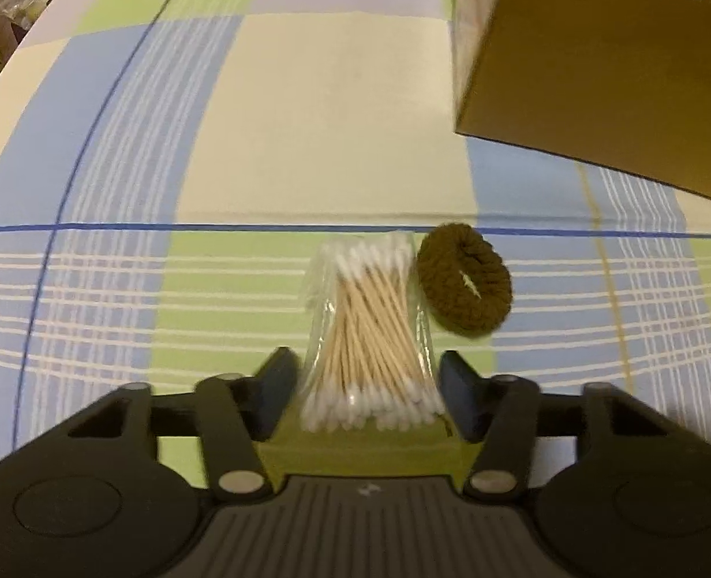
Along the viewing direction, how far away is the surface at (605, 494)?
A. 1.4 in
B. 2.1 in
B
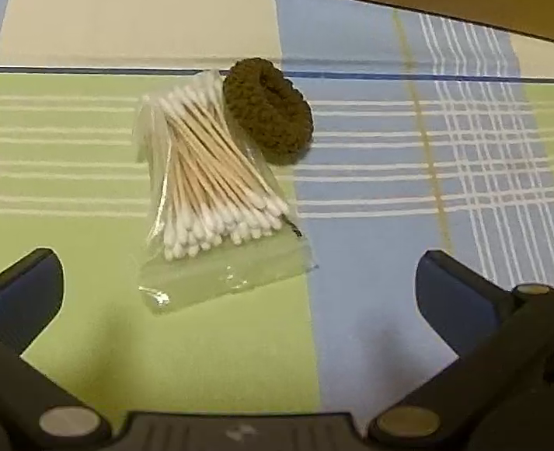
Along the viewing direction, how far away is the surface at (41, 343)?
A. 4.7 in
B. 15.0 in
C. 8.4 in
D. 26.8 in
C
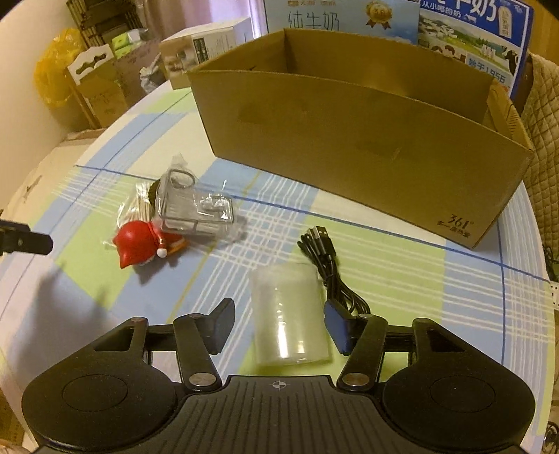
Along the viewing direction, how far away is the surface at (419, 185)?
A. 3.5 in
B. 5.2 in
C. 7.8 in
C
